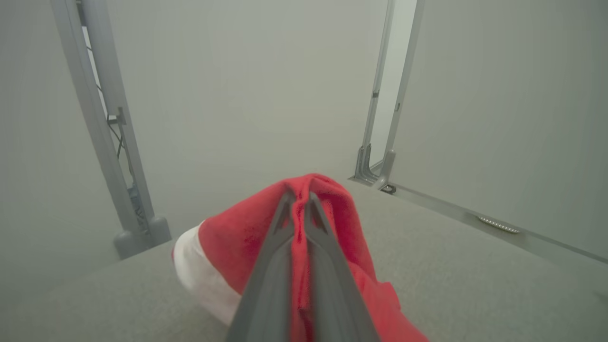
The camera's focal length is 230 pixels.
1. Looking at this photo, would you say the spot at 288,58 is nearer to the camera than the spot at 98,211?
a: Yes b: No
b
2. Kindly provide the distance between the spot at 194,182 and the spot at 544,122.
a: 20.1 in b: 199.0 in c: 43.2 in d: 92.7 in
c
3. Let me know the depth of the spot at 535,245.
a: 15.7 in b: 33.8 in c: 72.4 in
b
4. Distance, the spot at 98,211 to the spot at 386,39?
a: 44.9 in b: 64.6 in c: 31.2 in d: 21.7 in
a
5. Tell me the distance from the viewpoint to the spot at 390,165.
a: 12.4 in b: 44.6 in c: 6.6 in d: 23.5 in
b
